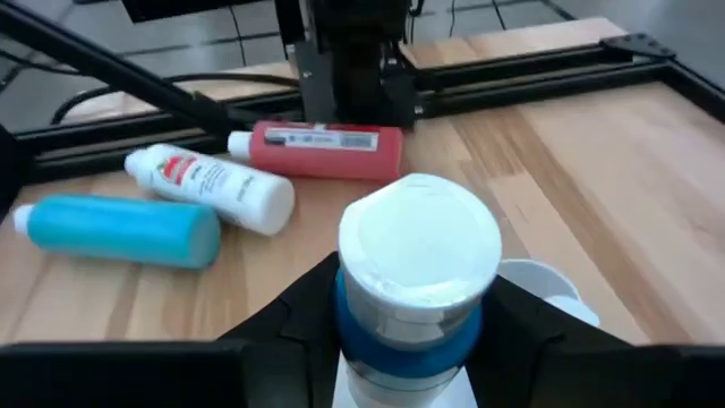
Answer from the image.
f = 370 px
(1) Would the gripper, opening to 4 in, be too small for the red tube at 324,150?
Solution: No.
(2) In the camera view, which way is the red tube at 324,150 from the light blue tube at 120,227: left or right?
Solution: Right.
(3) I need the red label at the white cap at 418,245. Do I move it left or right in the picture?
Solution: Right.
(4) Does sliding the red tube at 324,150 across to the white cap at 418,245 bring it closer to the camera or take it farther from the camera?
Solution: Closer.
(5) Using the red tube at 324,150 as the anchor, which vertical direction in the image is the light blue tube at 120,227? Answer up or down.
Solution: Down.
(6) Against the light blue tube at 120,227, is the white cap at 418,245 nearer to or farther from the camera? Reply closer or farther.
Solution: Closer.
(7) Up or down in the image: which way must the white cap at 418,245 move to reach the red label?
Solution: Up.
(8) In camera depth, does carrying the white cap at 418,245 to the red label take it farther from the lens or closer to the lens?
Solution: Farther.
